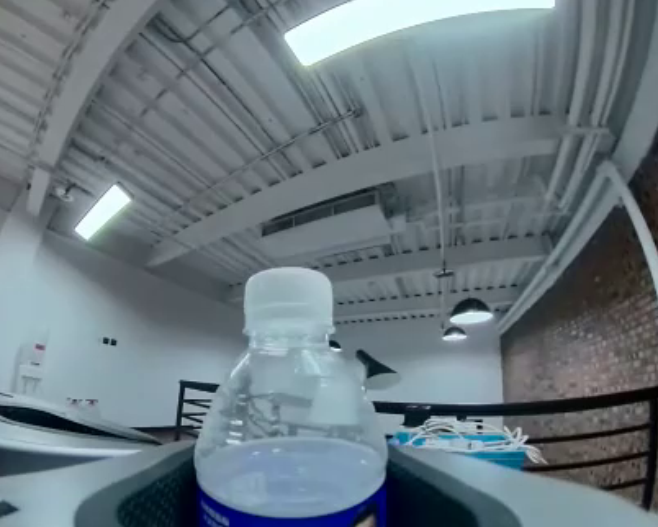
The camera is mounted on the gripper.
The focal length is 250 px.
Q: Depth check: which is nearer the camera, the spot at pixel [504, 171] or the spot at pixel [267, 243]?
A: The spot at pixel [504, 171]
Q: Depth check: which is nearer the camera, the spot at pixel [477, 270] or the spot at pixel [269, 143]?
A: The spot at pixel [269, 143]
Q: Depth check: which is nearer the camera, the spot at pixel [444, 113] or the spot at pixel [447, 306]?
A: The spot at pixel [444, 113]
Q: Less than 80 cm between the lens and the spot at pixel [334, 94]?
A: No
Q: Next, the distance between the spot at pixel [447, 306] and the spot at pixel [477, 270].
A: 104 cm
Q: What is the distance between the spot at pixel [267, 243] and the spot at pixel [444, 113], measured point to point?
A: 208 cm
